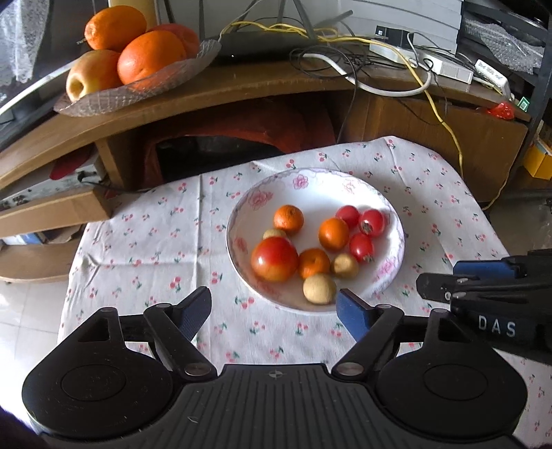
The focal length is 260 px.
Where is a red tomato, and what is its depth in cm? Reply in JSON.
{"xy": [275, 259], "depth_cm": 22.3}
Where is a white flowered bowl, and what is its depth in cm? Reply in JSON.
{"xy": [319, 192], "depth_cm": 31.5}
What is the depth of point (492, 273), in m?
0.129
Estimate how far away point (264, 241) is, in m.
0.233
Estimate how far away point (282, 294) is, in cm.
23.1
